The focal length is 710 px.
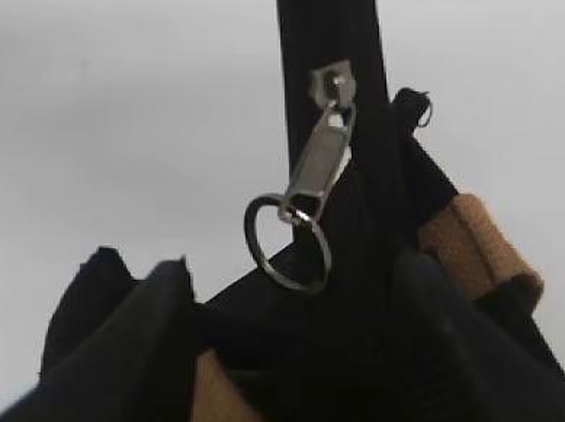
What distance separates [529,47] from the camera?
18.28 inches

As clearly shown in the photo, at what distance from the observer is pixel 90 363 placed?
0.286 ft

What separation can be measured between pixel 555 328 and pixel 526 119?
133 mm

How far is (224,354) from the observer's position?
158mm

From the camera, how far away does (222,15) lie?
43.5 cm

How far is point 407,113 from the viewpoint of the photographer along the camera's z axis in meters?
0.188

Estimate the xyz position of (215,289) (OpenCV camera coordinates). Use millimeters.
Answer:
(-33, 39, 355)

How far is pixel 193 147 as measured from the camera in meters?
0.390

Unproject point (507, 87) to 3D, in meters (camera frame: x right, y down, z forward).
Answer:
(0.143, -0.078, 0.446)

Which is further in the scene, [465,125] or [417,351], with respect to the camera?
[465,125]

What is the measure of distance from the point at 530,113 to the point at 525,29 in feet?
0.230

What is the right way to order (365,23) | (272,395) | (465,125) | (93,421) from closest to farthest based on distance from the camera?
(93,421) < (365,23) < (272,395) < (465,125)

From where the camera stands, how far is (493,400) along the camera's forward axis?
3.10 inches

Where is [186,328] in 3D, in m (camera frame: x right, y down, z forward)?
(-0.015, 0.018, 0.111)

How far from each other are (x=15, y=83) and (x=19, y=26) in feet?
0.130

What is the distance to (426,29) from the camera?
0.457m

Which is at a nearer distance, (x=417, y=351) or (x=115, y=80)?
(x=417, y=351)

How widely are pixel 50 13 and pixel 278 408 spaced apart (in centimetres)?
33.3

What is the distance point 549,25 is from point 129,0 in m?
0.278

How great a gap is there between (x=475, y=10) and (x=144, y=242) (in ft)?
0.898

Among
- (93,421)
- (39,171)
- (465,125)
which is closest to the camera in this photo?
(93,421)

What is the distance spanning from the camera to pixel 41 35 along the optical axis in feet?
1.335

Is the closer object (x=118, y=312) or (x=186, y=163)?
(x=118, y=312)
